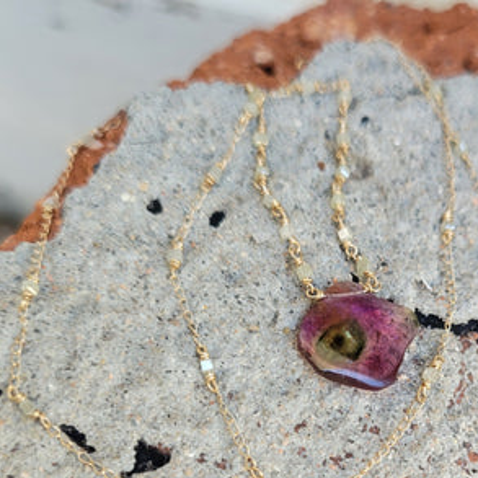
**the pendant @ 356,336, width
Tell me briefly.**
The pendant @ 356,336: about 2.1 cm.

